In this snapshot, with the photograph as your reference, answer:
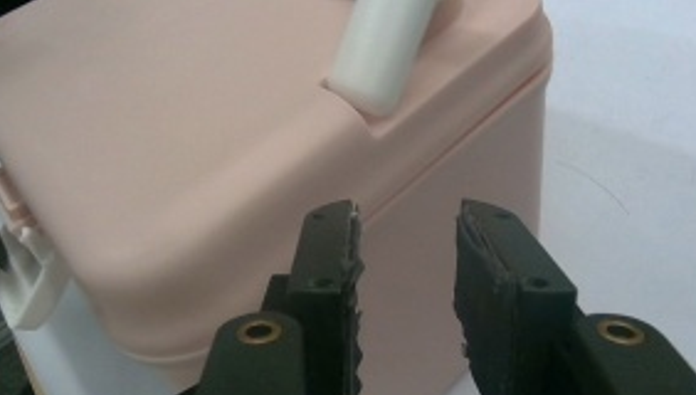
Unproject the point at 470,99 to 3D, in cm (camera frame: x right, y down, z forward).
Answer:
(3.4, -2.7, 14.7)

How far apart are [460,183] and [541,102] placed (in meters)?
0.043

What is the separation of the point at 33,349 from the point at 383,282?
248 millimetres

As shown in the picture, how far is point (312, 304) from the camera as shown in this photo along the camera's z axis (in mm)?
75

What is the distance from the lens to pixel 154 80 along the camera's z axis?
16.3cm

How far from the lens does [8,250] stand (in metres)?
0.186

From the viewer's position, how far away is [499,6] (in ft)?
0.523

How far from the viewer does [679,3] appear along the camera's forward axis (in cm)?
39.5

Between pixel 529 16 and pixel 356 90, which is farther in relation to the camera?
pixel 529 16

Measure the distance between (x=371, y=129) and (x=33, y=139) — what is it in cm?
10.0

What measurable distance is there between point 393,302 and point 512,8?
0.095 metres

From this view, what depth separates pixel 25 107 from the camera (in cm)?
17.2

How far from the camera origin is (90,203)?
0.420 ft

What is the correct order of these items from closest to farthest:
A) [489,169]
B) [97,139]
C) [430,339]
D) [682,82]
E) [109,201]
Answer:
[109,201]
[97,139]
[489,169]
[430,339]
[682,82]

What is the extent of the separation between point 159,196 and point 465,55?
3.43 inches

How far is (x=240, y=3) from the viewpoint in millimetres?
189

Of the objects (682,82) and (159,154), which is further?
(682,82)

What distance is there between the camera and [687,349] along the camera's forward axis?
21.5 centimetres

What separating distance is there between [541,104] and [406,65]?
6.7cm

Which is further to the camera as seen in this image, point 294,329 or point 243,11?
point 243,11

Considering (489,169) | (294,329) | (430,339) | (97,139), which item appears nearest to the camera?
(294,329)

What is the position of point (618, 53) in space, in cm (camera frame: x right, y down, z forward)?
(18.8, -10.0, 37.0)

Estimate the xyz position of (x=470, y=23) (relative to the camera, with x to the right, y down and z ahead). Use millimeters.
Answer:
(35, -50, 155)
